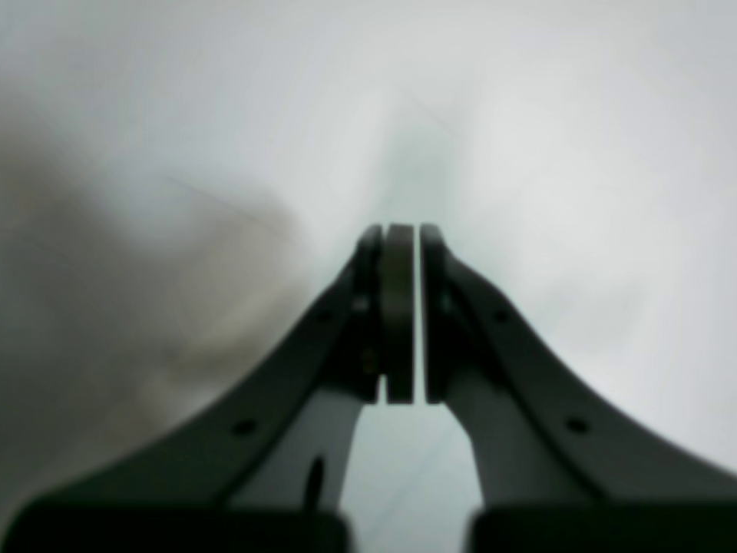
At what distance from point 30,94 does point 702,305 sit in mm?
319

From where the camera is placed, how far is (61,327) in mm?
176

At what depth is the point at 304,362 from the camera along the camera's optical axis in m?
0.07

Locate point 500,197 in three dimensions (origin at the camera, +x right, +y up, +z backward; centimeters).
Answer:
(6.3, 3.7, -19.4)

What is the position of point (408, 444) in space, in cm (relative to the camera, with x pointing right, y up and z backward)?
(1.8, -7.1, -17.7)

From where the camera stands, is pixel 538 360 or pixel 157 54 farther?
pixel 157 54

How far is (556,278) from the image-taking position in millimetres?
190

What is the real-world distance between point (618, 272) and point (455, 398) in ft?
0.47

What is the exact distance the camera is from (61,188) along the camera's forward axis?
0.18m

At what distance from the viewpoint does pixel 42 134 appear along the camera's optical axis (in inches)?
7.30

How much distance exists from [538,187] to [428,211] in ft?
0.18

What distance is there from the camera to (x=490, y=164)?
0.643 feet

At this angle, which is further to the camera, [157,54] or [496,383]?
[157,54]

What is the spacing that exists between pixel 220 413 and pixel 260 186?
140mm

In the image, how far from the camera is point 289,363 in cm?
7.3

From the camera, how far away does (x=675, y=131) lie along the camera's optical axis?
205 millimetres

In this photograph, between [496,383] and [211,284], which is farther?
[211,284]

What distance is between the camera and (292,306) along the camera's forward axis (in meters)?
0.18

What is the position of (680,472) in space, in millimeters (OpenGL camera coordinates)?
(37, -23, -46)

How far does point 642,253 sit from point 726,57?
13.2 cm

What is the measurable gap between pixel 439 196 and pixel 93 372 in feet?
0.52
